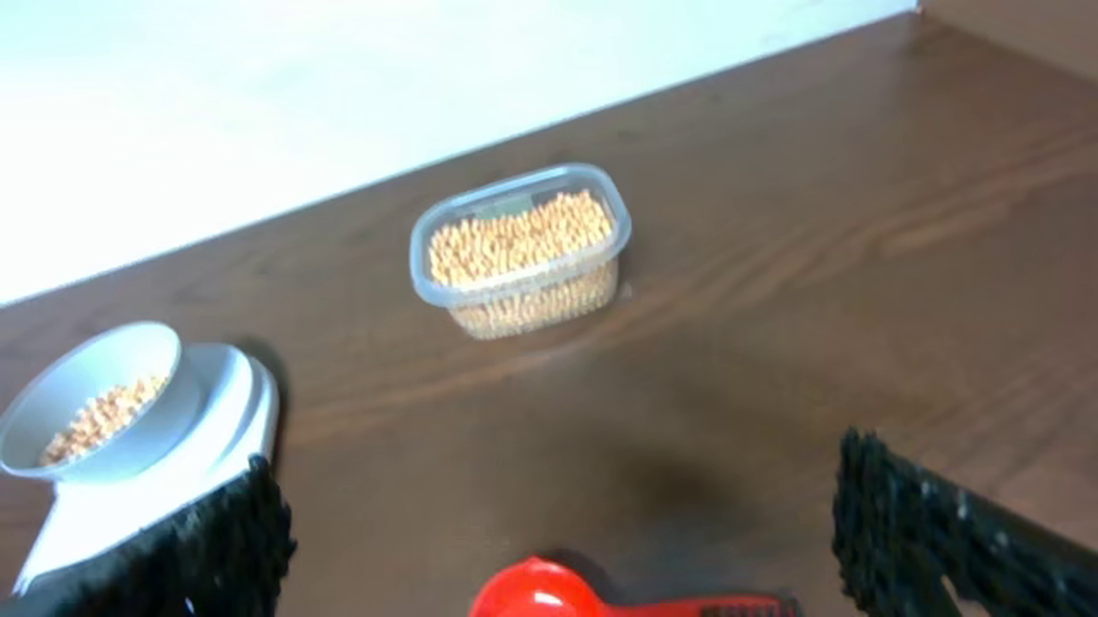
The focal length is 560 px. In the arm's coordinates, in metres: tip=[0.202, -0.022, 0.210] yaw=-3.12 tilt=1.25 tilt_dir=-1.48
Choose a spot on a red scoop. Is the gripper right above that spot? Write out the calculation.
Red scoop: pixel (536, 590)
Spot straight below the gripper: below the picture
Offset right in the picture ≈ -0.048 m
Offset up in the picture ≈ 0.057 m
Picture right, in the arm's axes = (cos(yaw), sin(yaw)) = (cos(-3.12), sin(-3.12)) = (-1.000, -0.022)
Picture up, in the arm's axes = (-sin(yaw), cos(yaw)) = (0.022, -1.000)
Move = offset right × picture right + offset up × picture up = -0.048 × (-1.000, -0.022) + 0.057 × (0.022, -1.000) = (0.049, -0.056) m
Target = tip + move = (0.202, -0.022) + (0.049, -0.056) = (0.251, -0.078) m
Length of the move = √(0.049² + (-0.056)²) = 0.074 m
Lined up (within 0.02 m)? 0.074 ≥ 0.02, so no
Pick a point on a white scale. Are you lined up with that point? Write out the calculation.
White scale: pixel (100, 513)
Spot straight below the gripper: below the picture
Offset right in the picture ≈ -0.348 m
Offset up in the picture ≈ 0.127 m
Picture right, in the arm's axes = (cos(yaw), sin(yaw)) = (cos(-3.12), sin(-3.12)) = (-1.000, -0.022)
Picture up, in the arm's axes = (-sin(yaw), cos(yaw)) = (0.022, -1.000)
Move = offset right × picture right + offset up × picture up = -0.348 × (-1.000, -0.022) + 0.127 × (0.022, -1.000) = (0.351, -0.119) m
Target = tip + move = (0.202, -0.022) + (0.351, -0.119) = (0.553, -0.141) m
Length of the move = √(0.351² + (-0.119)²) = 0.371 m
Lined up (within 0.02 m)? 0.371 ≥ 0.02, so no
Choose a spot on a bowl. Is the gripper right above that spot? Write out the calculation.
Bowl: pixel (134, 352)
Spot straight below the gripper: below the picture
Offset right in the picture ≈ -0.347 m
Offset up in the picture ≈ 0.230 m
Picture right, in the arm's axes = (cos(yaw), sin(yaw)) = (cos(-3.12), sin(-3.12)) = (-1.000, -0.022)
Picture up, in the arm's axes = (-sin(yaw), cos(yaw)) = (0.022, -1.000)
Move = offset right × picture right + offset up × picture up = -0.347 × (-1.000, -0.022) + 0.230 × (0.022, -1.000) = (0.352, -0.222) m
Target = tip + move = (0.202, -0.022) + (0.352, -0.222) = (0.554, -0.244) m
Length of the move = √(0.352² + (-0.222)²) = 0.416 m
Lined up (within 0.02 m)? 0.416 ≥ 0.02, so no
